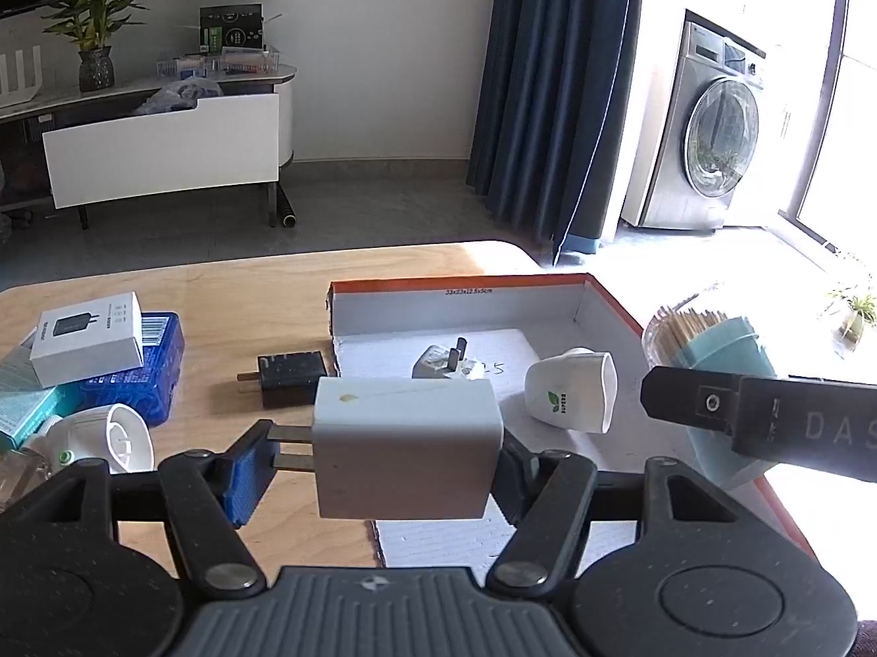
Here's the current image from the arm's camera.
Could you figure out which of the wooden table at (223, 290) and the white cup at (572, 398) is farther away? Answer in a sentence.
Comparing the wooden table at (223, 290) with the white cup at (572, 398), the object at greater depth is the wooden table.
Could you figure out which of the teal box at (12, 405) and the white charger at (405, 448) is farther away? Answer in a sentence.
Comparing the teal box at (12, 405) with the white charger at (405, 448), the object at greater depth is the teal box.
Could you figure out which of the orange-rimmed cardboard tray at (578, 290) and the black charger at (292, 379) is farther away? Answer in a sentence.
Comparing the orange-rimmed cardboard tray at (578, 290) with the black charger at (292, 379), the object at greater depth is the orange-rimmed cardboard tray.
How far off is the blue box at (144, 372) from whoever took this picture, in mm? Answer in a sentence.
Relative to the camera, the blue box at (144, 372) sits at a depth of 274 millimetres.
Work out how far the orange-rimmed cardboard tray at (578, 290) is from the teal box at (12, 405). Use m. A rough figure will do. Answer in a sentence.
From the orange-rimmed cardboard tray at (578, 290) to the teal box at (12, 405) it is 0.43 metres.
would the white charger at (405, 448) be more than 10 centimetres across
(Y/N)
N.
